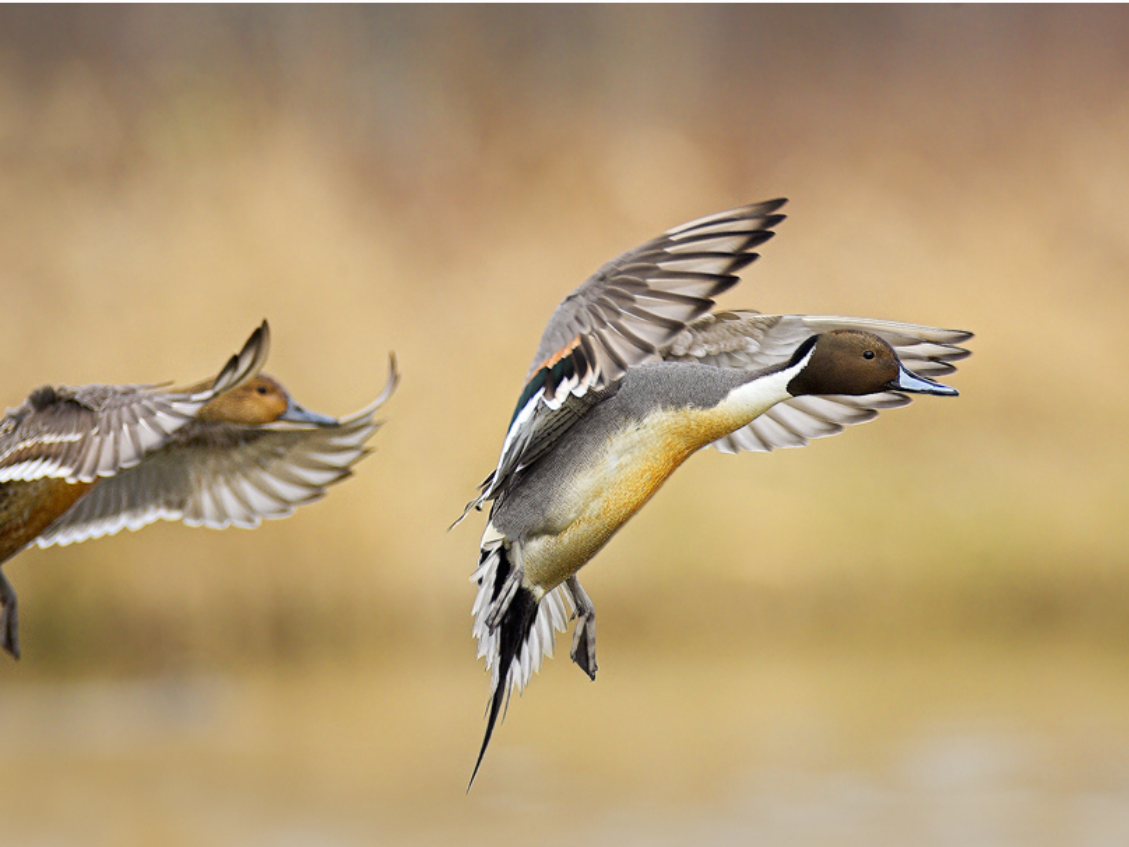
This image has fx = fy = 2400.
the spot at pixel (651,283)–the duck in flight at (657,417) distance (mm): 242
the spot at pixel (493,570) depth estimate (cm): 237
